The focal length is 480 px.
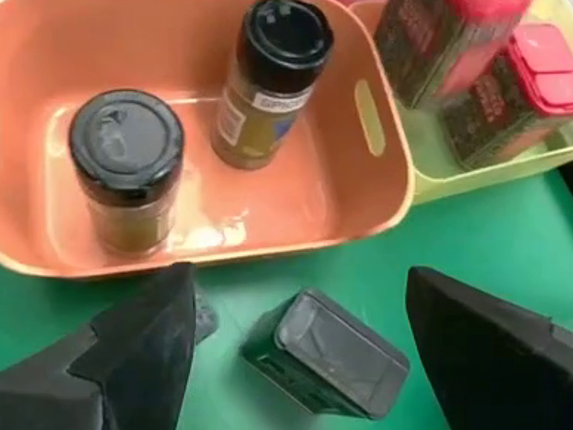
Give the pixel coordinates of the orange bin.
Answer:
[5,228]

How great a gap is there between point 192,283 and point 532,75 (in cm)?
27.6

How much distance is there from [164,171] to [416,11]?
18.3 centimetres

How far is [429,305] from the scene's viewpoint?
95 millimetres

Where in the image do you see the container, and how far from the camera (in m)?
(448, 22), 0.258 m

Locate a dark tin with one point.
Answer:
(329, 361)

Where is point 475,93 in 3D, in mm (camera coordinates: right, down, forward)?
(128, -83, 330)

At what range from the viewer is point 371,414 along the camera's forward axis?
197 mm

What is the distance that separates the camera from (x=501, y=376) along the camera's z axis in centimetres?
7.3

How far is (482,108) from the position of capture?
32.7cm

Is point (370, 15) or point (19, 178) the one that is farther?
point (370, 15)

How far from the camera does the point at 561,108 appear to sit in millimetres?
290

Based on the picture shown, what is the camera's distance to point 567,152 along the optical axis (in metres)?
0.309

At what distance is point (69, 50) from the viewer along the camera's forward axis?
26.0 cm

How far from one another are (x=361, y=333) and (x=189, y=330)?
0.127 metres

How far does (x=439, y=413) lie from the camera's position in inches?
11.64

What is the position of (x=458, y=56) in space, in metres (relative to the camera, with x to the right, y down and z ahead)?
(0.096, -0.089, 0.270)

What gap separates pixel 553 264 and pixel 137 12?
0.327 meters

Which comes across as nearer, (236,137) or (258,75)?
(258,75)

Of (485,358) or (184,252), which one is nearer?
(485,358)
